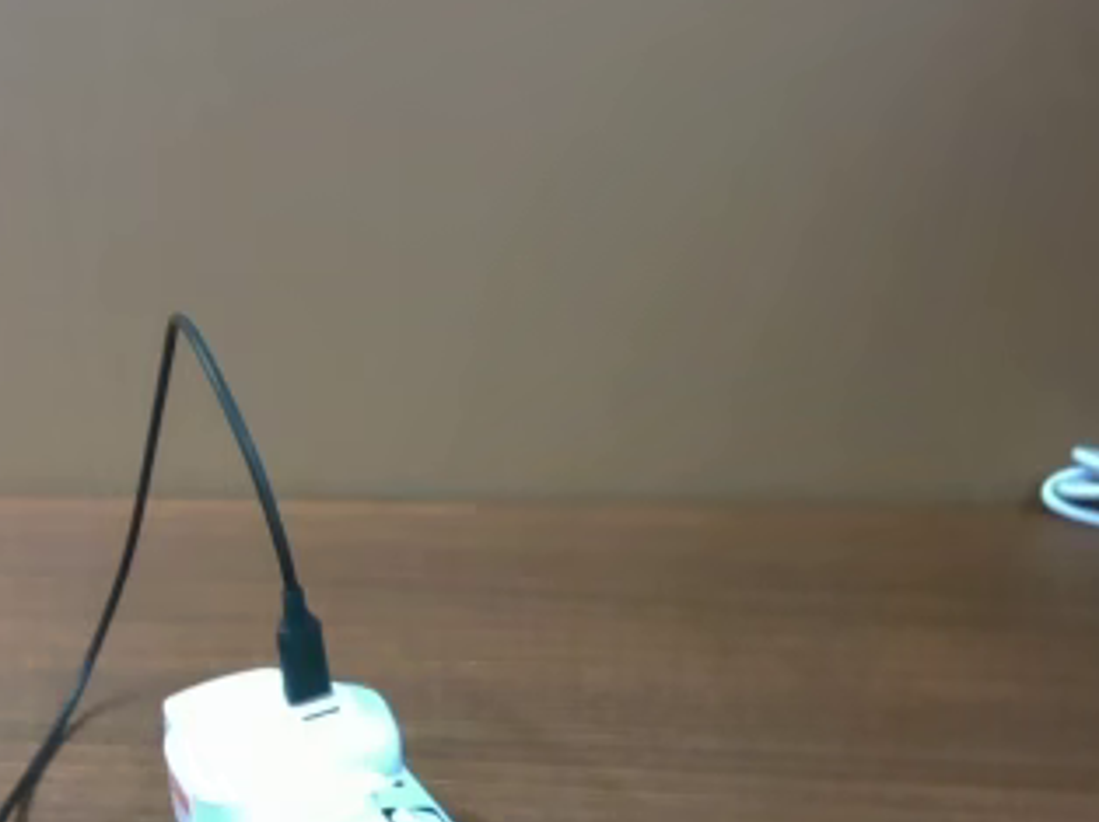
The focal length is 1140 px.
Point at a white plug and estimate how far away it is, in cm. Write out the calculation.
Pixel: (278, 764)
Edges: (172, 793), (395, 718)
Span in pixels = √((395 − 172)² + (793 − 718)²) = 235 px
Physical span ≈ 6.9 cm
Depth = focal length × physical span / span in pixels = 1140 × 6.9 / 235 = 33.5 cm
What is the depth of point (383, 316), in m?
0.61
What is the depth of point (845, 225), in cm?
58.2
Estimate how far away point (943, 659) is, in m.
0.49
